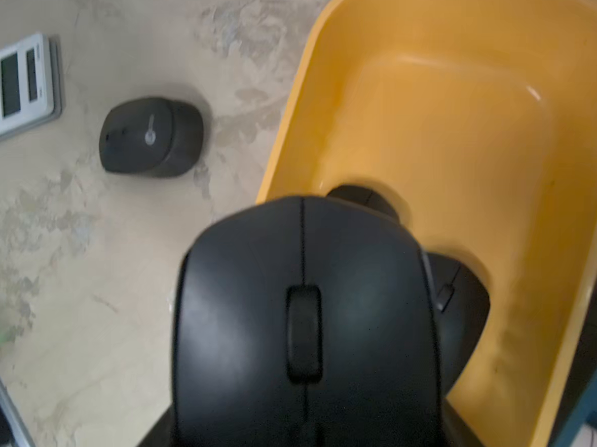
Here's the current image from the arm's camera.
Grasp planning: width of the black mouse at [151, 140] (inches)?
2.2
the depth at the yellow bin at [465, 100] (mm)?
233
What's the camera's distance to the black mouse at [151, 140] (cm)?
26.1
